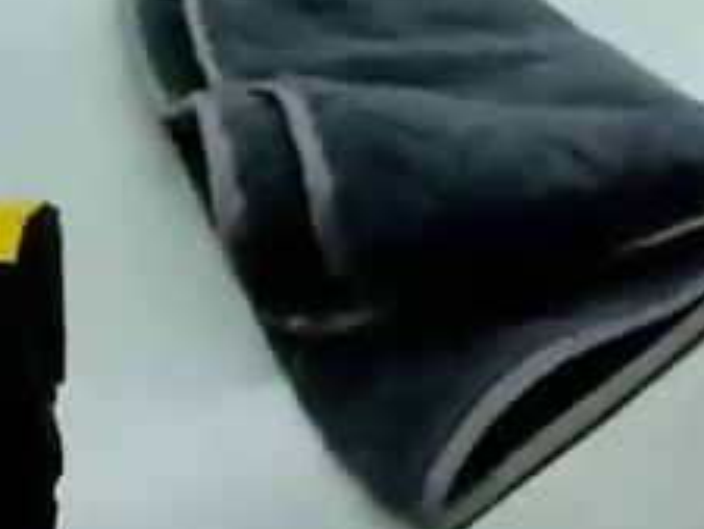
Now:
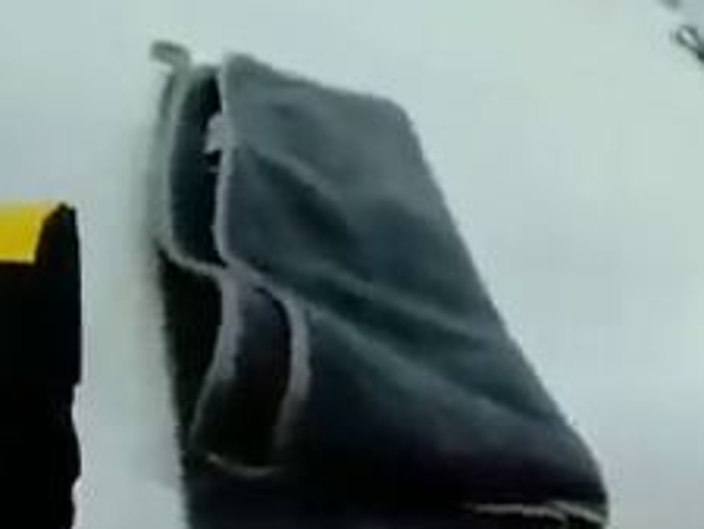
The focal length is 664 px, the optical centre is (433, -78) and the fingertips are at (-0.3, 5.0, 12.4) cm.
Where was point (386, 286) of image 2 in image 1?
[413, 36]
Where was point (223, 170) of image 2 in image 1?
out of view
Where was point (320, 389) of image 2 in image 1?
[357, 178]
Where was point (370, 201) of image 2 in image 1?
out of view
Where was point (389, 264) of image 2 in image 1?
[409, 13]
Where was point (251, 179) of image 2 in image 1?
out of view
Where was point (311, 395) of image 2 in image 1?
[342, 189]
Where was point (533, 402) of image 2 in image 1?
[641, 90]
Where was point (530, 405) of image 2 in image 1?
[639, 95]
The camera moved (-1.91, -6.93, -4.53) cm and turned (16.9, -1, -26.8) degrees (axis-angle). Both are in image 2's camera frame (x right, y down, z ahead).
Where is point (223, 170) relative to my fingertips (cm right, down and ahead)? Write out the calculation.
Match in image 1: out of view, so can't triangulate
Estimated depth ~ 32.0 cm
Right of the camera ~ -11.0 cm
Down from the camera ~ 13.1 cm
Offset = (right, down, depth) - fingertips = (-11.0, 13.1, 32.0) - (-0.3, 5.0, 12.4) = (-10.7, 8.1, 19.6) cm
Between the fingers? no
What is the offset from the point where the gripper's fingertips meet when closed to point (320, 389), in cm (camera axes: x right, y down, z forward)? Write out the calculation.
Match in image 1: (357, 178)
Lens distortion: too large to triangulate
Estimated depth ~ 18.9 cm
Right of the camera ~ -4.0 cm
Down from the camera ~ 16.4 cm
Offset = (right, down, depth) - fingertips = (-4.0, 16.4, 18.9) - (-0.3, 5.0, 12.4) = (-3.7, 11.4, 6.5) cm
Between the fingers? no
